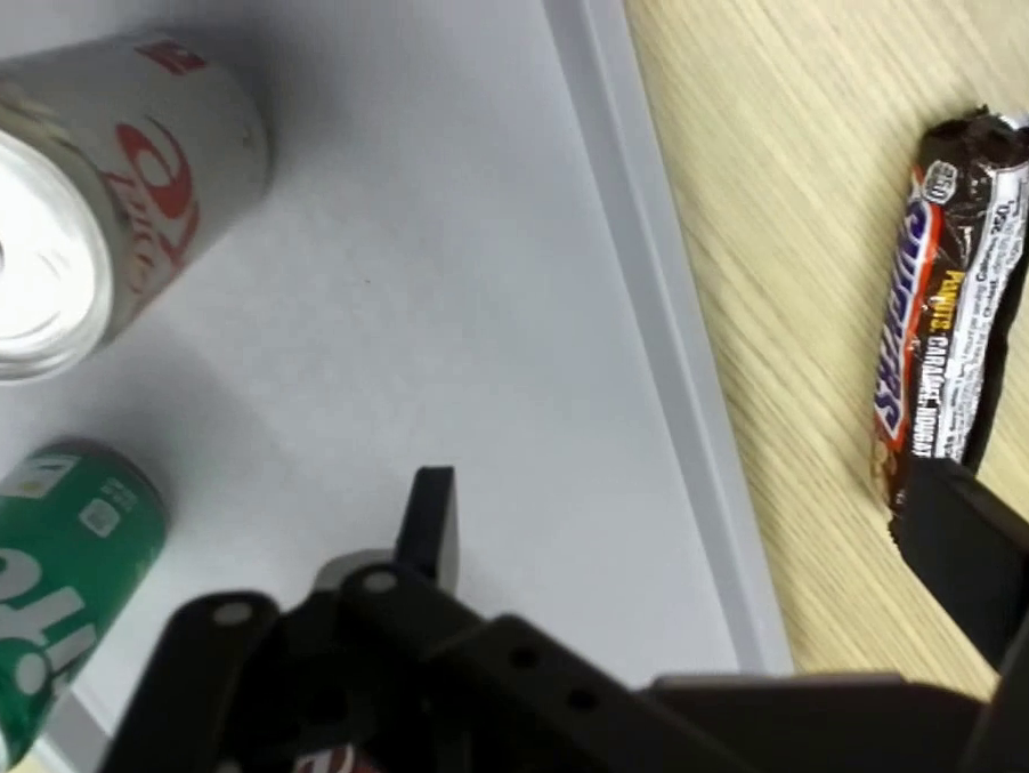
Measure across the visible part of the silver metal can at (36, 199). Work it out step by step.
True span ~ 5.9 cm
Endpoints: (7, 62), (72, 364)
Span in pixels = sqrt((72 - 7)**2 + (364 - 62)**2) = 309 px
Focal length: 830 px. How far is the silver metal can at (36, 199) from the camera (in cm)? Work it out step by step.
Depth = focal length * true span / span in pixels = 830 * 5.9 / 309 = 15.8 cm
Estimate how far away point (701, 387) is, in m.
0.262
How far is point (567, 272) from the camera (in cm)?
26.0
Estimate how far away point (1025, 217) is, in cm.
22.7
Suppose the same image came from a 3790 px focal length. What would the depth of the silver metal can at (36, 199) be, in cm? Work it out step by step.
Depth = focal length * true span / span in pixels = 3790 * 5.9 / 309 = 72.4 cm
